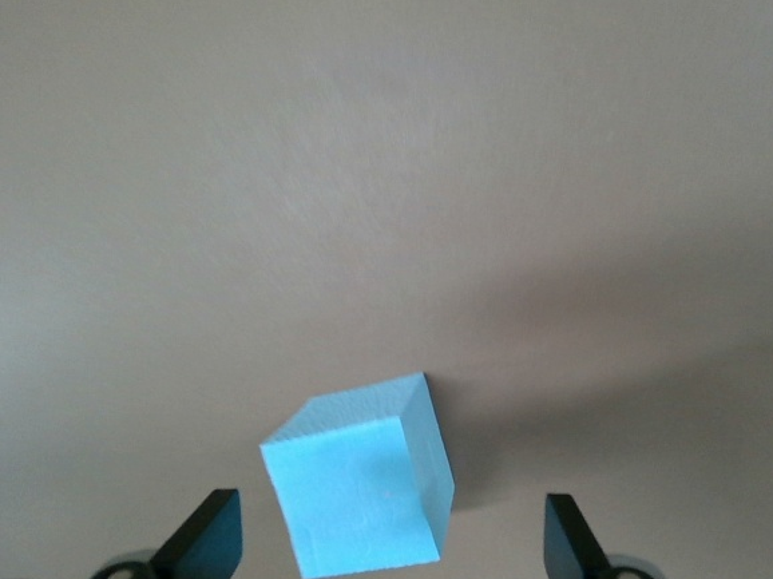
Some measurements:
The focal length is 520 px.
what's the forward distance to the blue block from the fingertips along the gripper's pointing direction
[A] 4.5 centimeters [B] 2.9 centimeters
[B] 2.9 centimeters
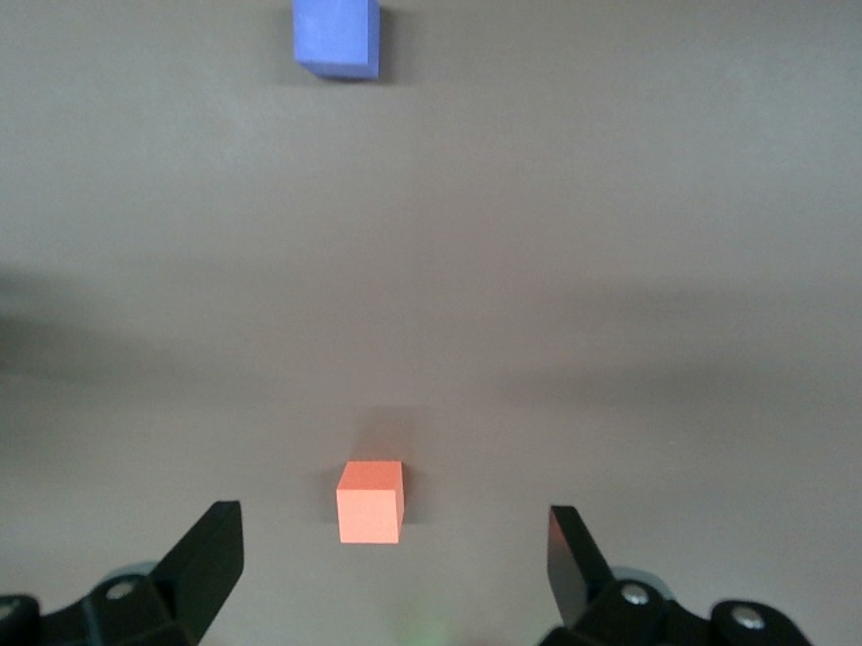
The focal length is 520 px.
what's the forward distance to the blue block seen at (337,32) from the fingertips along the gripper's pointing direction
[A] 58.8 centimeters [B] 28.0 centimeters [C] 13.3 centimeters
[B] 28.0 centimeters
